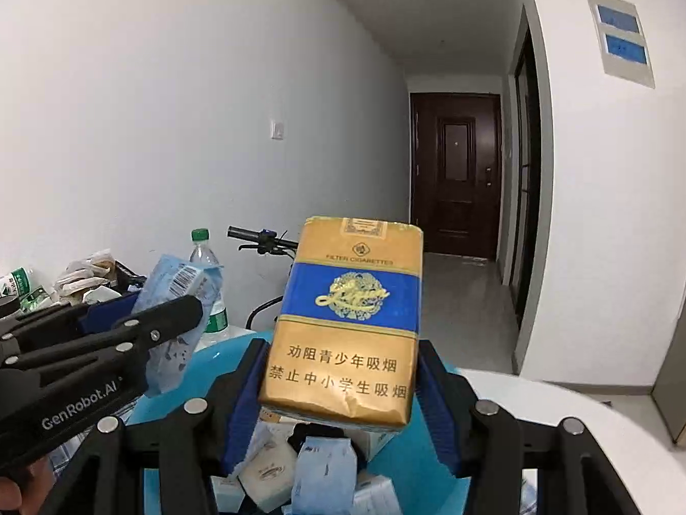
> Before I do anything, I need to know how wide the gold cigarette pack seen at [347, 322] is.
about 4.9 centimetres
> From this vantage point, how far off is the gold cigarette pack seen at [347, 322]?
about 10.6 centimetres
